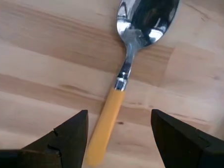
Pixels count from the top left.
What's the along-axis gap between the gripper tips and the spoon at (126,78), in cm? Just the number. 4.3
